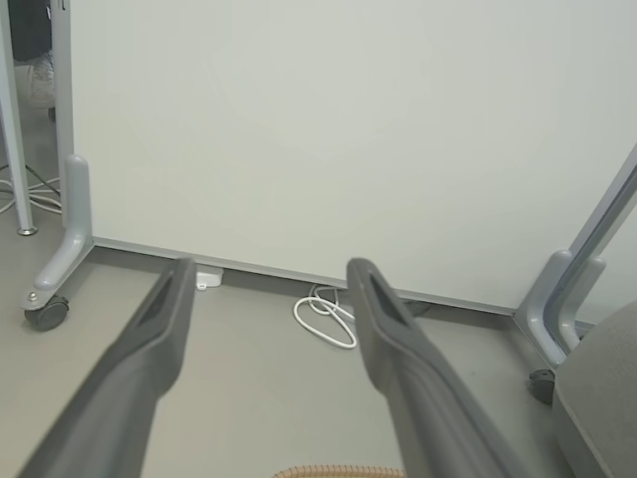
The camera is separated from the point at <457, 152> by 72 cm.
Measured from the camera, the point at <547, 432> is 73 cm away.
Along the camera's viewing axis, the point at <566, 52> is 64 cm out.
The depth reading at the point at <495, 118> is 69 cm.
